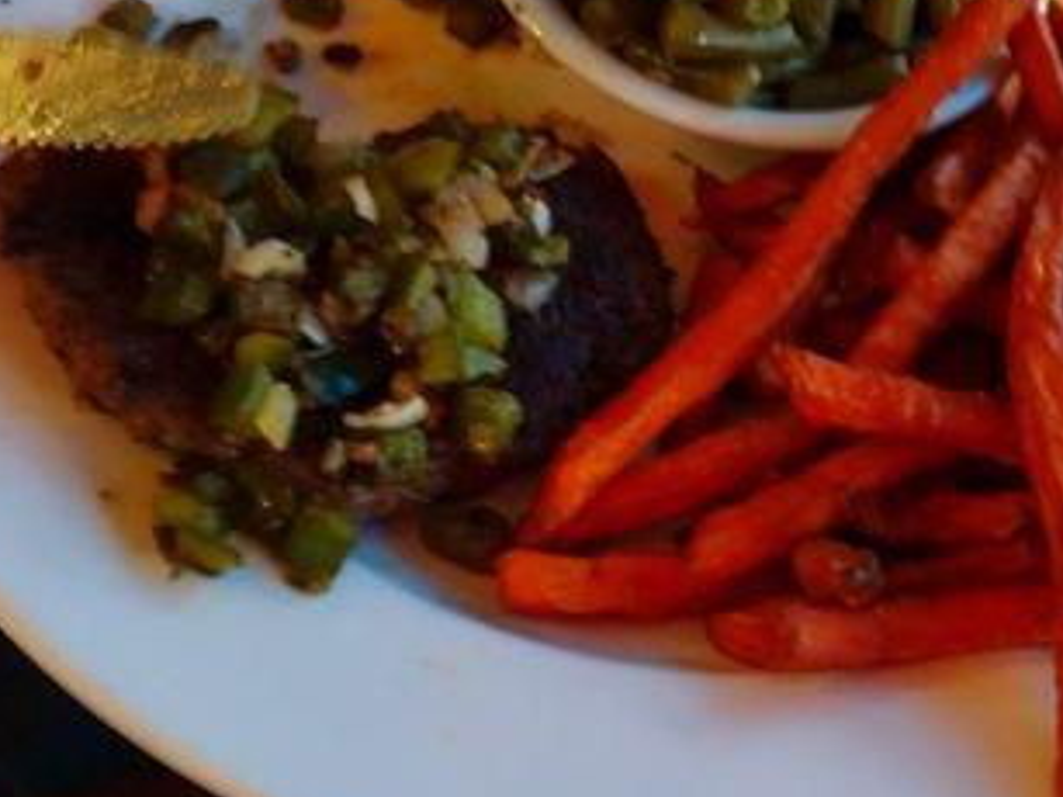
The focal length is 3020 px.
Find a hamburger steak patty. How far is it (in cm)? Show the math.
Pixel: (178, 372)
Edges: (25, 289), (670, 330)
Size in the image = √((670 − 25)² + (330 − 289)²) = 646 px
Real size ≈ 11.3 cm
Depth = focal length × real size ÷ size in the image = 3020 × 11.3 ÷ 646 = 52.8 cm
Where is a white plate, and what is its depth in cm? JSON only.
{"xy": [431, 649], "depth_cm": 49.5}
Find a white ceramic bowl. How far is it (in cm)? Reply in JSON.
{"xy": [763, 119], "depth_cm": 59.0}
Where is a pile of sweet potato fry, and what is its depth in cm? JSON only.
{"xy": [985, 382], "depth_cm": 55.8}
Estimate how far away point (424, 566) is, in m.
0.529
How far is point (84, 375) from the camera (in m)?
0.511
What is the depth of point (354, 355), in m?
0.519
